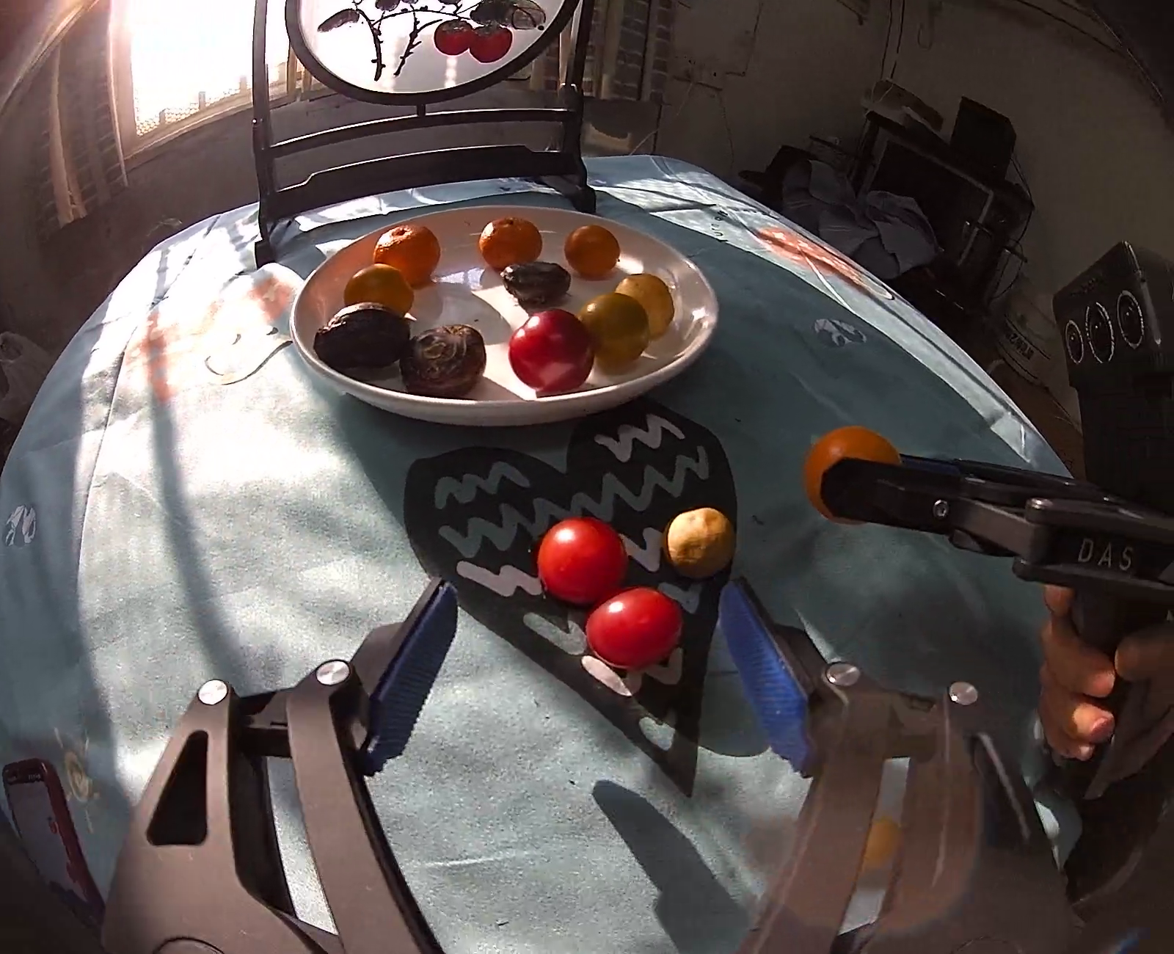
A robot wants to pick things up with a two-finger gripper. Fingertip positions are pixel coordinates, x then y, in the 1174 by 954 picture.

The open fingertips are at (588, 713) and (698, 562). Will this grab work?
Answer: No

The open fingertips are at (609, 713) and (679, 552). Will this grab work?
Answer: No

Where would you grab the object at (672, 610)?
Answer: [[569, 596], [690, 677]]

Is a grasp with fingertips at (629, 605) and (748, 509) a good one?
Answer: No

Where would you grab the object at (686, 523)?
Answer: [[646, 518], [745, 584]]

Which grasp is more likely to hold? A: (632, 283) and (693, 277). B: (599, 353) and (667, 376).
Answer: A

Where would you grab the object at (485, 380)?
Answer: [[582, 328], [710, 377]]

